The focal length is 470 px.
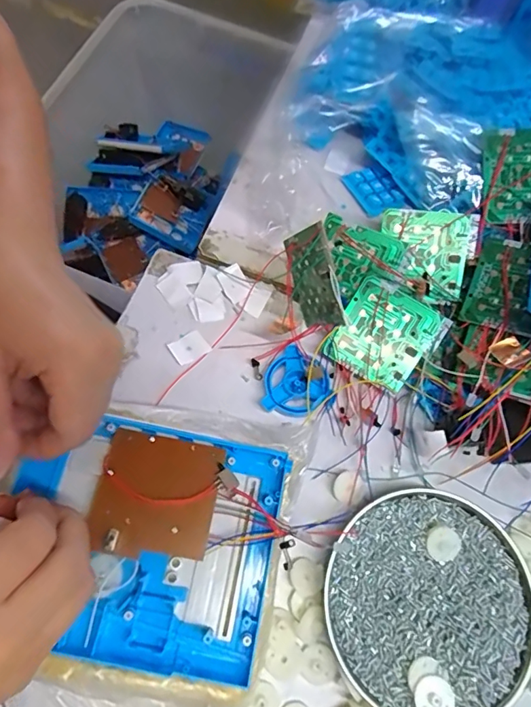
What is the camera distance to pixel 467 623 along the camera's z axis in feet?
1.01

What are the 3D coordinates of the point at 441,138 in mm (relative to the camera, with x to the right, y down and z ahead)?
(139, -170, 374)

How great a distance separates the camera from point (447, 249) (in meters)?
0.38

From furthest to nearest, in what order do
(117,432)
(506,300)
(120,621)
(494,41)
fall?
(494,41)
(506,300)
(117,432)
(120,621)

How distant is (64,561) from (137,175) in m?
0.90

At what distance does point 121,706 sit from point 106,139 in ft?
3.18

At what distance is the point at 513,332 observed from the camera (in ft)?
1.13

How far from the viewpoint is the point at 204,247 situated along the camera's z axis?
39.5cm

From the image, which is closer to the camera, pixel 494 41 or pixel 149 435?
pixel 149 435

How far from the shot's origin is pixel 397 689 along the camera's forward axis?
0.29 m

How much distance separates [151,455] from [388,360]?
7.43 inches

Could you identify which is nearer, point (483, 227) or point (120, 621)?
point (120, 621)

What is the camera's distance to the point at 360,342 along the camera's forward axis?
1.210 feet

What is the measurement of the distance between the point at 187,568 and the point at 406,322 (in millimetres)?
233

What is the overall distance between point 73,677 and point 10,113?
34.7 cm

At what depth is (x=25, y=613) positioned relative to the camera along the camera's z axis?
0.688ft

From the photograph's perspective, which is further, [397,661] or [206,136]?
[206,136]

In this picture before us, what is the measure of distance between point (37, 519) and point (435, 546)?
0.25 metres

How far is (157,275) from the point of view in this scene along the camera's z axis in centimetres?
39.4

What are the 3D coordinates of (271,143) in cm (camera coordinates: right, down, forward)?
(0.5, -19.3, 43.5)

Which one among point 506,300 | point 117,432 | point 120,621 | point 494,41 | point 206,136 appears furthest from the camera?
point 206,136

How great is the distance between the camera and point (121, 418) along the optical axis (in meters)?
0.31

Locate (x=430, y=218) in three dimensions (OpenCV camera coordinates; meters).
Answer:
(0.132, -0.108, 0.378)
